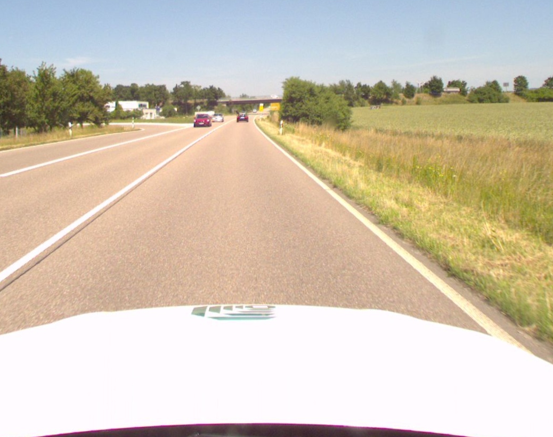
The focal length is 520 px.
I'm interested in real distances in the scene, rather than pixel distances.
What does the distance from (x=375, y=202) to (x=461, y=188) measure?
304 cm

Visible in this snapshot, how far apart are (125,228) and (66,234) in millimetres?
760

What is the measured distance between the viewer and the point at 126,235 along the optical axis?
255 inches

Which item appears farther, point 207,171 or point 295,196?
point 207,171

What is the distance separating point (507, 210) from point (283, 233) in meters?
4.23

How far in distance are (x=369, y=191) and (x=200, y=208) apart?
306 centimetres

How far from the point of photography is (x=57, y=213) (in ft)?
25.9

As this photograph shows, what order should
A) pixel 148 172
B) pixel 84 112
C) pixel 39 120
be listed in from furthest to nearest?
pixel 84 112 → pixel 39 120 → pixel 148 172

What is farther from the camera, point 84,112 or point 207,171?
point 84,112

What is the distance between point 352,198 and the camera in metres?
9.16

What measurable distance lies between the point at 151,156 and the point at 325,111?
119 feet

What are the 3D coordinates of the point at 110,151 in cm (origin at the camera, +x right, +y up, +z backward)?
(-666, 257, -1997)

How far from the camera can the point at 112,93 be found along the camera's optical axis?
167 feet

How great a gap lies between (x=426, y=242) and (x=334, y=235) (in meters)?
1.07

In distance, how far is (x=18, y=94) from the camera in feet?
98.4

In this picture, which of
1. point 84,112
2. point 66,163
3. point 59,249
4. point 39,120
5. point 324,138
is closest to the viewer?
point 59,249

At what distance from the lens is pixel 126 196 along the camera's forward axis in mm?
9351

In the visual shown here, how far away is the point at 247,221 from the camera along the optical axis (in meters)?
7.31

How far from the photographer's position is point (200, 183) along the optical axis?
11.2 m

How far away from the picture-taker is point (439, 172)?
11367 millimetres

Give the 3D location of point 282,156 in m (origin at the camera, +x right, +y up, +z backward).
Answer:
(0.16, 2.12, -17.76)

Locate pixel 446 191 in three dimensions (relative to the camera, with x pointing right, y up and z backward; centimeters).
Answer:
(333, 60, -1074)

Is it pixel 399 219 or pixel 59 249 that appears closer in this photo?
pixel 59 249
